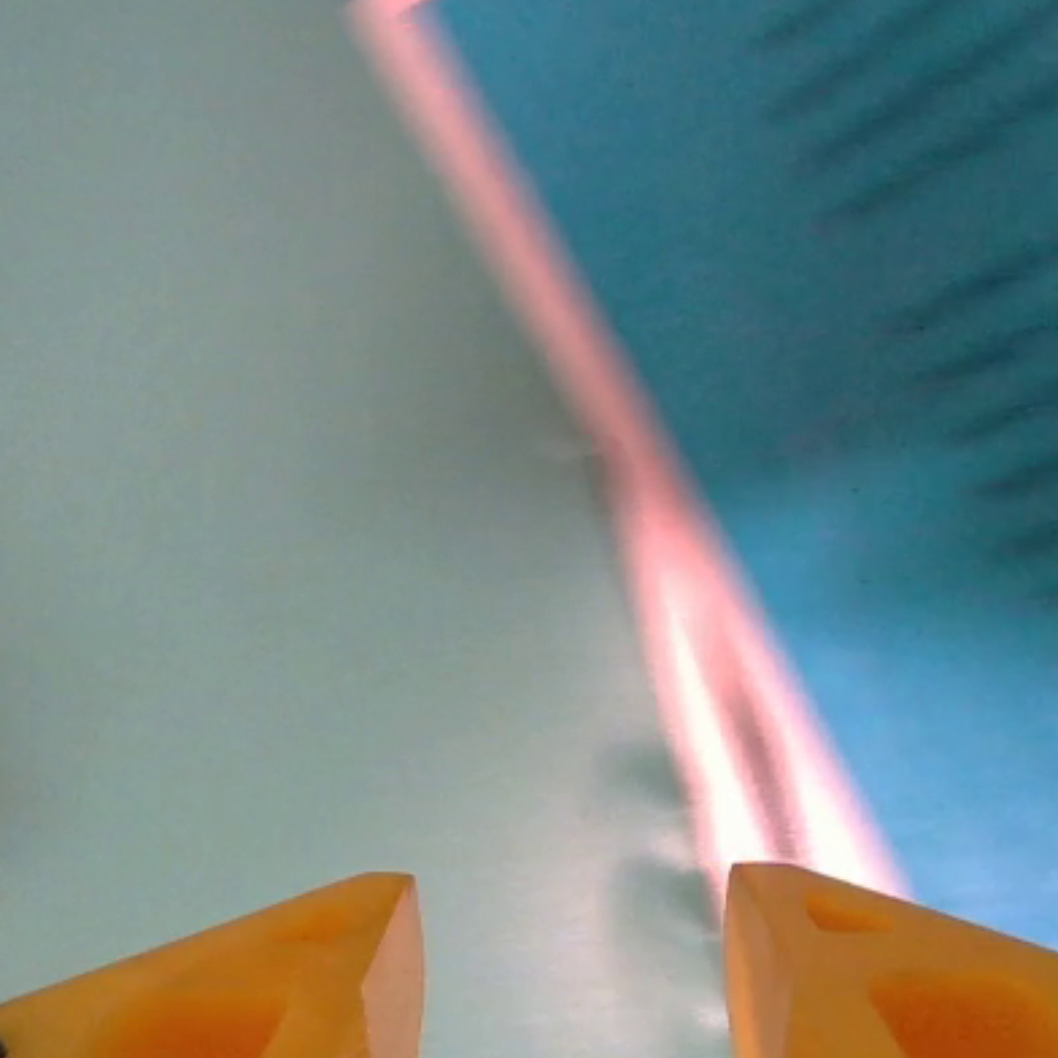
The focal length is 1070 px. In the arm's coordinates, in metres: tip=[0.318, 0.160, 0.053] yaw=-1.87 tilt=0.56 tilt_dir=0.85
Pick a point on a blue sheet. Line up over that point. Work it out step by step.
Blue sheet: at (1035, 416)
Where the gripper would land: (747, 735)
Offset right in the image ~ 0.029 m
Offset up in the image ~ 0.040 m
Image right, in the arm's axes = (cos(yaw), sin(yaw)) = (cos(-1.87), sin(-1.87)) = (-0.295, -0.956)
Image up, in the arm's axes = (-sin(yaw), cos(yaw)) = (0.956, -0.295)
Move = offset right * image right + offset up * image up = 0.029 * (-0.295, -0.956) + 0.040 * (0.956, -0.295) = (0.030, -0.040) m
Goal = tip + move = (0.318, 0.160) + (0.030, -0.040) = (0.348, 0.120) m
Length of the move = sqrt(0.030**2 + (-0.040)**2) = 0.050 m
Lined up already (within 0.02 m)? 0.050 >= 0.02, so no
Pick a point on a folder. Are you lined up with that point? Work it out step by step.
Folder: at (846, 333)
Where the gripper would land: (747, 735)
Offset right in the image ~ 0.010 m
Offset up in the image ~ 0.048 m
Image right, in the arm's axes = (cos(yaw), sin(yaw)) = (cos(-1.87), sin(-1.87)) = (-0.295, -0.956)
Image up, in the arm's axes = (-sin(yaw), cos(yaw)) = (0.956, -0.295)
Move = offset right * image right + offset up * image up = 0.010 * (-0.295, -0.956) + 0.048 * (0.956, -0.295) = (0.043, -0.024) m
Goal = tip + move = (0.318, 0.160) + (0.043, -0.024) = (0.361, 0.136) m
Length of the move = sqrt(0.043**2 + (-0.024)**2) = 0.049 m
Lined up (within 0.02 m)? 0.049 >= 0.02, so no
